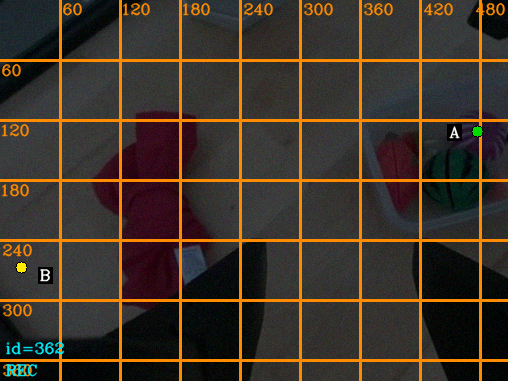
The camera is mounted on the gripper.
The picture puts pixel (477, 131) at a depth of 36.0 cm.
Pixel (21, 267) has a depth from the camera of 42.6 cm.
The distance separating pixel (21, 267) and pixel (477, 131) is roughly 46.9 cm.
